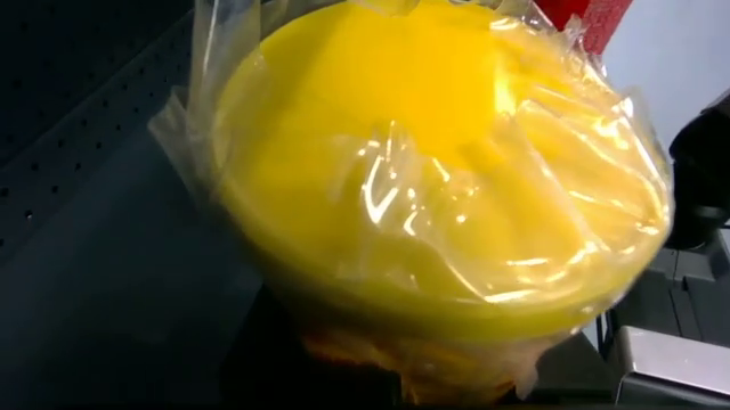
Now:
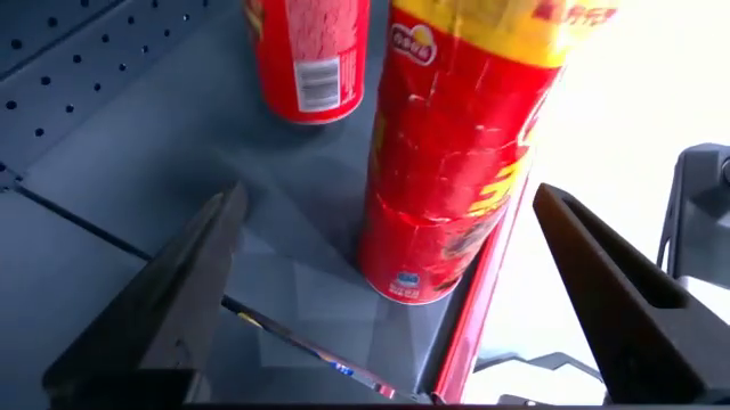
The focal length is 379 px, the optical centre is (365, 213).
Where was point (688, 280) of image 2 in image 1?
[626, 329]
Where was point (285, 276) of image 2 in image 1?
out of view
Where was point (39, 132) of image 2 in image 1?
out of view
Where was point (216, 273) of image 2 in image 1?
on the gripper
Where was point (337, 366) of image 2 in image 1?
out of view
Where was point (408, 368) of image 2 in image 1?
out of view
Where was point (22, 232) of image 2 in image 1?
out of view
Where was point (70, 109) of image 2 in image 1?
out of view
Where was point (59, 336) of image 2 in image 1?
out of view
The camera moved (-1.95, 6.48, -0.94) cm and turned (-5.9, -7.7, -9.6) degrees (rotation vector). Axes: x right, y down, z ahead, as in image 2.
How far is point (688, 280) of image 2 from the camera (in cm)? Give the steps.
Match in image 1: (626, 329)
Lens distortion: small
Corrected for the turn = (626, 329) rotated by (5.9, 7.7, 9.6) degrees = (676, 346)
Parallax in y = 346 - 280 = 66 px
Pixels from centre = 346 - 213 = 133 px
Depth = (focal length * move down - pixels from centre * move ahead) / parallax = (379 * 6.48 - 133 * (-0.94)) / 66 = (2455.92 - (-125.02)) / 66 = 2580.94 / 66 = 39.1 cm
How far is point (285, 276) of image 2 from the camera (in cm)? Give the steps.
Match in image 1: out of view, so can't triangulate
Depth: about 22.2 cm
